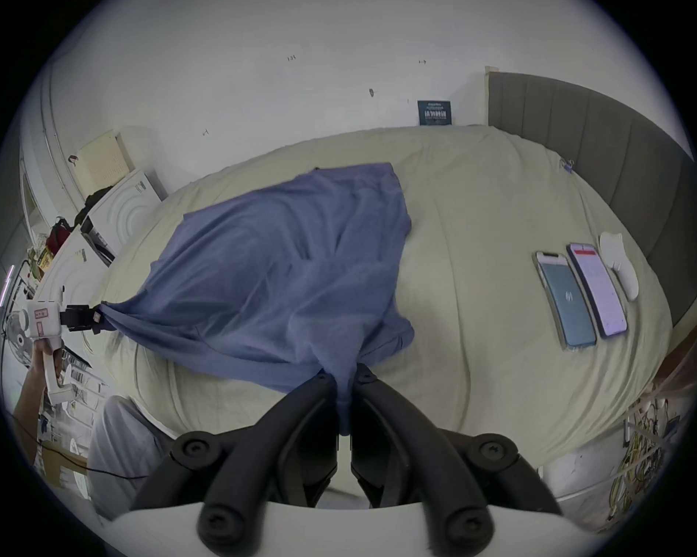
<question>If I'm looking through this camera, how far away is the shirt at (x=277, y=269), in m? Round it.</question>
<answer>0.26</answer>
